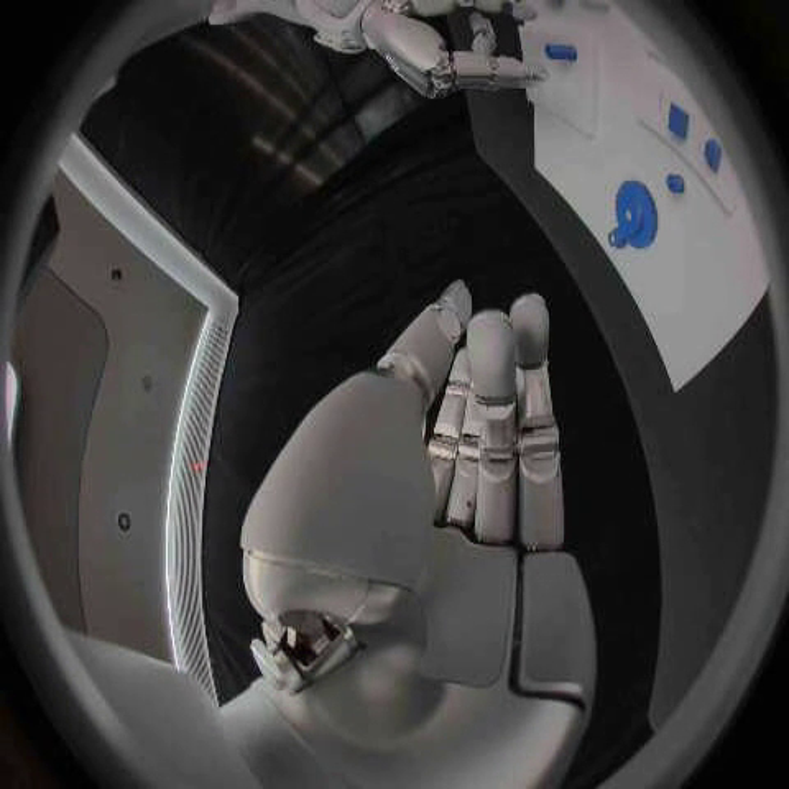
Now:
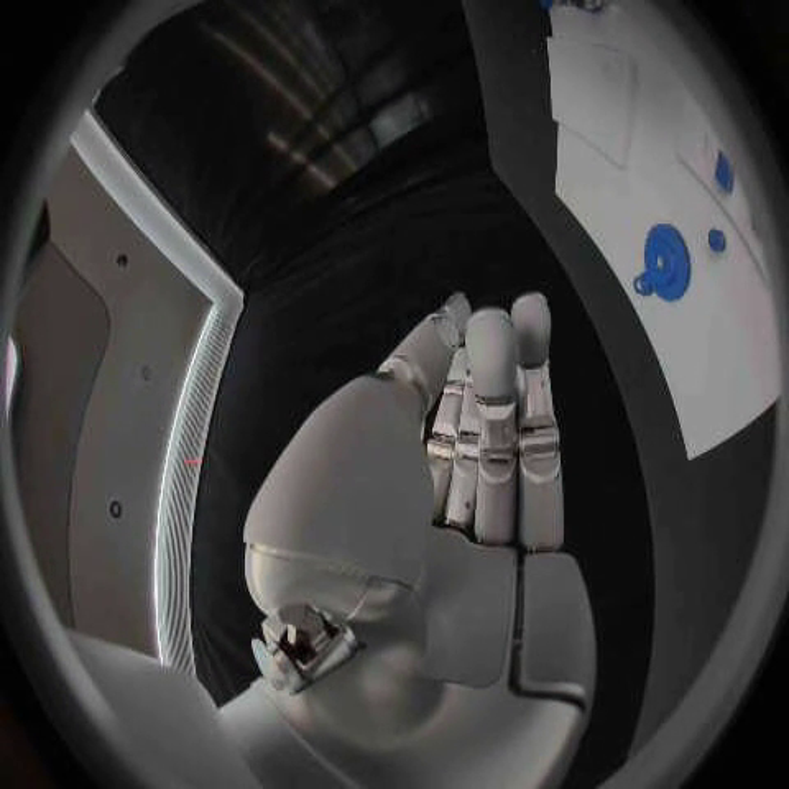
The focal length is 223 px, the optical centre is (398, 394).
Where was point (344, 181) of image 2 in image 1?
[331, 177]
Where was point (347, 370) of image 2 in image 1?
[346, 358]
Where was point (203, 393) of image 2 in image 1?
[204, 398]
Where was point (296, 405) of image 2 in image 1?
[298, 397]
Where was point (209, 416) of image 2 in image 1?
[212, 420]
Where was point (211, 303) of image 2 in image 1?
[206, 309]
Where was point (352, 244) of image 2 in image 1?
[344, 237]
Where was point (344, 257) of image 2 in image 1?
[336, 250]
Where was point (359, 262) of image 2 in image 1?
[351, 254]
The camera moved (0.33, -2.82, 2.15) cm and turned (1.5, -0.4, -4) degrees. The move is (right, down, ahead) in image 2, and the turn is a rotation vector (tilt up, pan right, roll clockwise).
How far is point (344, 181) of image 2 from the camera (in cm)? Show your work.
Match in image 1: (331, 177)
Lens distortion: too large to triangulate
Depth ≈ 102.1 cm
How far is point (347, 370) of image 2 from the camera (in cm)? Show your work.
Match in image 1: (346, 358)
Lens distortion: small
With the camera's turn undone = (346, 358) rotated by (-1.5, 0.4, 4) degrees = (350, 361)
Shift in y = 361 − 370 = -9 px, too small to triangulate
Depth ≈ 76.9 cm
